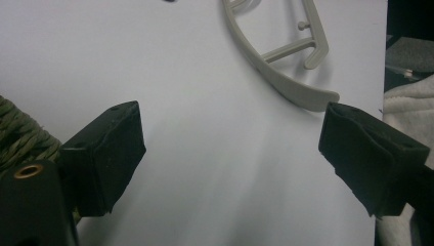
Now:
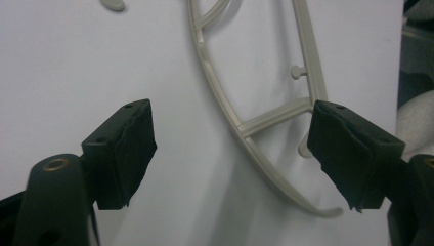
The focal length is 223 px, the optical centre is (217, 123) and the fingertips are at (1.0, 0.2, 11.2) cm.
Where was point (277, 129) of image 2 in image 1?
[289, 62]
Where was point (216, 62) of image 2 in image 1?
[241, 28]
